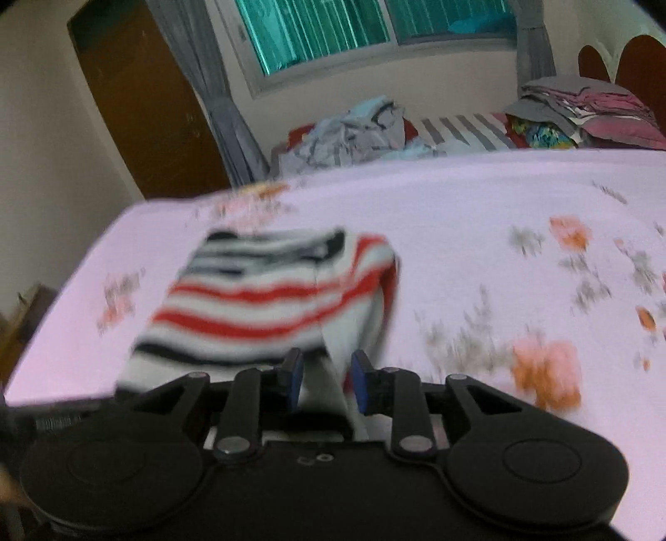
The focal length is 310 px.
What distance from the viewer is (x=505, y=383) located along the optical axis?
18.6 cm

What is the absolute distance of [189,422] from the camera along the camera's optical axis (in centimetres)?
6.4

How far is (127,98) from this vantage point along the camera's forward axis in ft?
5.155

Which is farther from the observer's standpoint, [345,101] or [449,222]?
[345,101]

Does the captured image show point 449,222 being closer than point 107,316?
Yes

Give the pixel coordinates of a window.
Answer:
(374,25)

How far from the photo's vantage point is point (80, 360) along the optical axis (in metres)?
0.320

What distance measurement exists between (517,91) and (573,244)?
1.723m

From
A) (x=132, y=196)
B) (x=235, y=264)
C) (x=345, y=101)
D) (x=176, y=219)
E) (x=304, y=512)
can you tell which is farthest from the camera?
(x=132, y=196)

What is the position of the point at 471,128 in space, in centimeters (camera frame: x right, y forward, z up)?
(70.3, 126.7, 76.2)

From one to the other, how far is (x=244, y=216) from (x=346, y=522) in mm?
468

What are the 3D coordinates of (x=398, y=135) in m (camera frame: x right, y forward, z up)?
(0.301, 1.204, 0.636)

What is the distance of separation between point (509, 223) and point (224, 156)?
178.8 cm

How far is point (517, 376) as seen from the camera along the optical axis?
0.187 metres

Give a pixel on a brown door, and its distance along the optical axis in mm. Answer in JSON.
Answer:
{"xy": [145, 113], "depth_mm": 1648}

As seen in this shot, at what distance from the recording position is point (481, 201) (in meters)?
0.332

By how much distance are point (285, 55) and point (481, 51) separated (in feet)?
3.801

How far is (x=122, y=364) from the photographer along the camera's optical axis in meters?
0.298

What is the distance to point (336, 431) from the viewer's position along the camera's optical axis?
0.156 m
